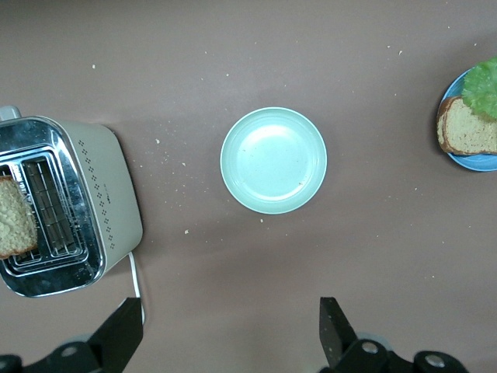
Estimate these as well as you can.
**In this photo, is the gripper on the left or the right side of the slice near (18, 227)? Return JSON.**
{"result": "right"}

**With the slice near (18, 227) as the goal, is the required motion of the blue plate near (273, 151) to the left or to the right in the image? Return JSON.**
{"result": "left"}

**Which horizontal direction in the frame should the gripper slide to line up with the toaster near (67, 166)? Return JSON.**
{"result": "left"}

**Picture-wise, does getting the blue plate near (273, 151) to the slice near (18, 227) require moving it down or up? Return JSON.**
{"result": "down"}

